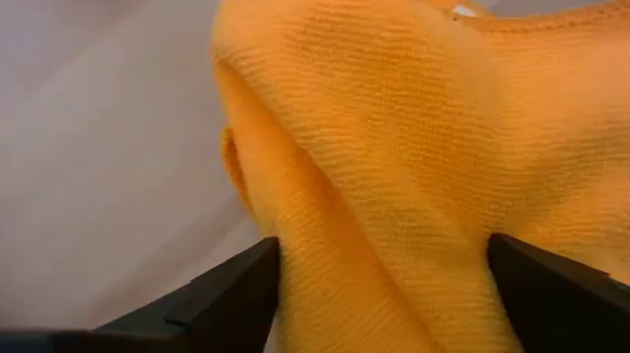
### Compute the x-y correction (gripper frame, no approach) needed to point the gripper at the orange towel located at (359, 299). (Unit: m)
Left 0.007 meters and down 0.011 meters.

